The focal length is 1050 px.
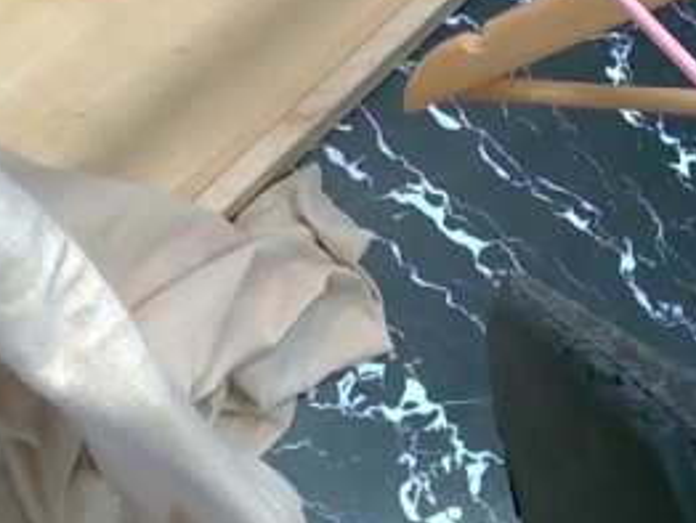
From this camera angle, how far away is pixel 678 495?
8.9 cm

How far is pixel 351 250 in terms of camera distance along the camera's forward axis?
56.2cm

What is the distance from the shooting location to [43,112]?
569 mm

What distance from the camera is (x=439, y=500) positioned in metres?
0.57

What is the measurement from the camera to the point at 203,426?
0.18 m

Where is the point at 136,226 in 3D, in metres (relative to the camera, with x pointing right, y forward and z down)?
(-0.099, 0.483, -0.016)

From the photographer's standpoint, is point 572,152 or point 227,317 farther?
point 572,152

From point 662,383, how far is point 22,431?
406mm

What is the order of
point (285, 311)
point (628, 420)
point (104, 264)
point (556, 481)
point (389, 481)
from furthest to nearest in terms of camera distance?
point (389, 481), point (285, 311), point (104, 264), point (556, 481), point (628, 420)

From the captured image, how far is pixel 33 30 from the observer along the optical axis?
0.58m

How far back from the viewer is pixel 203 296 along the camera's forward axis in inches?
18.61

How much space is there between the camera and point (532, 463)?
0.13m

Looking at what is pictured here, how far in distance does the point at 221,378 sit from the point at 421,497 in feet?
0.51

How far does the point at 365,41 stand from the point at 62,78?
0.572ft

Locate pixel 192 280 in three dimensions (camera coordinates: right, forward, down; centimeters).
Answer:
(-7.2, 47.8, 0.8)

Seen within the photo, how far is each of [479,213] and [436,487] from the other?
161 millimetres

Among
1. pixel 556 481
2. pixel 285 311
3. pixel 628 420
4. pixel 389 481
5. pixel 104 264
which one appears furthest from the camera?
pixel 389 481

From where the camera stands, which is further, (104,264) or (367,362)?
(367,362)

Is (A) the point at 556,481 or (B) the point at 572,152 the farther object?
(B) the point at 572,152

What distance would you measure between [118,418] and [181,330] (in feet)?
0.93

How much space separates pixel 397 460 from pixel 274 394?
83mm

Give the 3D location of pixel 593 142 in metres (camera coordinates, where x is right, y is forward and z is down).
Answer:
(0.152, 0.666, -0.076)

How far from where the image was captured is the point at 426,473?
0.58m
